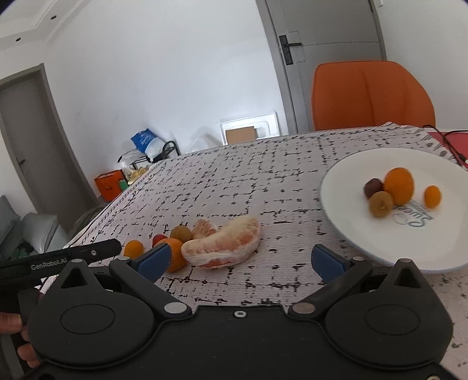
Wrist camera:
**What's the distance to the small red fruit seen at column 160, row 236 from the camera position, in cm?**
roughly 24.3 cm

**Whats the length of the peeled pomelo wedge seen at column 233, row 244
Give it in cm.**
roughly 7.8 cm

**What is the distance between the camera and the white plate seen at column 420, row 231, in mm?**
roughly 161 mm

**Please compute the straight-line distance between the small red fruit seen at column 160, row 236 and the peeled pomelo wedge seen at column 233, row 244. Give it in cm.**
roughly 9.6 cm

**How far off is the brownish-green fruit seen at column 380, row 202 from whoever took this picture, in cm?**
roughly 18.8 cm

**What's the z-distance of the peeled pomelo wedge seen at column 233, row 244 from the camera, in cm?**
roughly 20.3 cm

